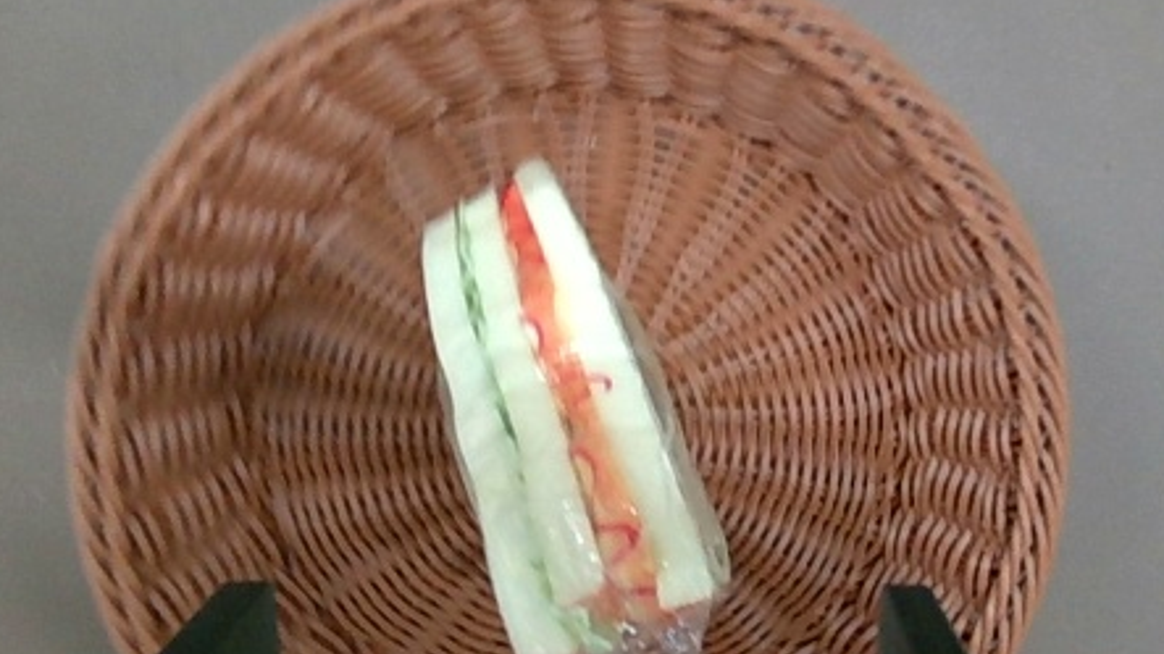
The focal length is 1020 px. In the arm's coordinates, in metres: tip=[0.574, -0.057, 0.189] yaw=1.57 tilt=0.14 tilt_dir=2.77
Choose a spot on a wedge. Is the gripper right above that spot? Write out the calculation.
Wedge: at (574, 439)
Spot straight below the gripper: (591, 490)
Offset right in the picture ≈ -0.004 m
Offset up in the picture ≈ 0.010 m
Picture right, in the arm's axes = (cos(yaw), sin(yaw)) = (cos(1.57), sin(1.57)) = (0.001, 1.000)
Picture up, in the arm's axes = (-sin(yaw), cos(yaw)) = (-1.000, 0.001)
Move = offset right · picture right + offset up · picture up = -0.004 · (0.001, 1.000) + 0.010 · (-1.000, 0.001) = (-0.010, -0.004) m
Goal = tip + move = (0.574, -0.057) + (-0.010, -0.004) = (0.564, -0.061) m
Length of the move = √((-0.010)² + (-0.004)²) = 0.011 m
Lined up (within 0.02 m)? 0.011 < 0.02, so yes
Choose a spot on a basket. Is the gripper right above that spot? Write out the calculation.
Basket: at (208, 290)
Spot straight below the gripper: (591, 490)
Offset right in the picture ≈ -0.118 m
Offset up in the picture ≈ 0.044 m
Picture right, in the arm's axes = (cos(yaw), sin(yaw)) = (cos(1.57), sin(1.57)) = (0.001, 1.000)
Picture up, in the arm's axes = (-sin(yaw), cos(yaw)) = (-1.000, 0.001)
Move = offset right · picture right + offset up · picture up = -0.118 · (0.001, 1.000) + 0.044 · (-1.000, 0.001) = (-0.044, -0.118) m
Goal = tip + move = (0.574, -0.057) + (-0.044, -0.118) = (0.530, -0.175) m
Length of the move = √((-0.044)² + (-0.118)²) = 0.126 m
Lined up (within 0.02 m)? 0.126 ≥ 0.02, so no
